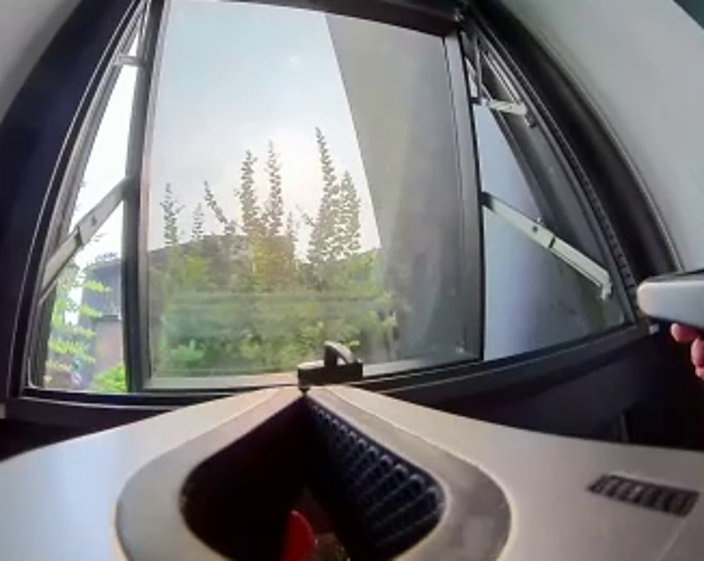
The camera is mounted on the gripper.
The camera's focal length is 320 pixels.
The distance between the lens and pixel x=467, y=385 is 253 mm.
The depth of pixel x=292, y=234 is 581 mm.
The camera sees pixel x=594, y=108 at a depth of 444 mm.
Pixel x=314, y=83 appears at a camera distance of 568 mm.
